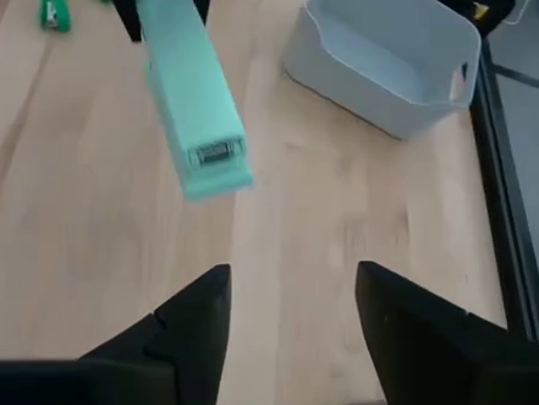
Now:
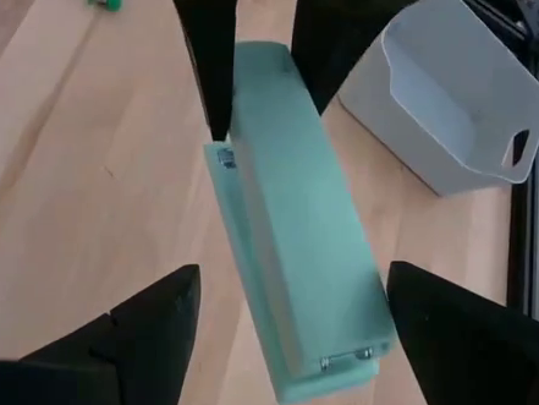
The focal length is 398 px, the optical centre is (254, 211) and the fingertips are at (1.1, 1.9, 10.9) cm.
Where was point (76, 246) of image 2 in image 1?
[63, 238]
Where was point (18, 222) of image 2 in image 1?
[8, 222]
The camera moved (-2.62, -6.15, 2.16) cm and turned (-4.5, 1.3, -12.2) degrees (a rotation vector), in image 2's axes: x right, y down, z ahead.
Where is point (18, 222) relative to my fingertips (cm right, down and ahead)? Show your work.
Same point in image 1: (8, 222)
Lens distortion: small
With the camera's turn undone = (8, 222) rotated by (4.5, -1.3, 12.2) degrees = (1, 137)
Disparity in y = 137 - 222 = -85 px
Pixels from centre = 137 - 211 = -74 px
Depth = (focal length · move down - pixels from centre · move ahead) / disparity = (398 · (-6.15) - (-74) · 2.16) / (-85) = (-2447.7 - (-159.84)) / (-85) = -2287.86 / (-85) = 26.9 cm
Right of the camera ≈ -16.1 cm
Down from the camera ≈ 0.7 cm
Offset = (right, down, depth) - fingertips = (-16.1, 0.7, 26.9) - (1.1, 1.9, 10.9) = (-17.2, -1.2, 16.0) cm
If I closed now, would that point be between the fingertips? no
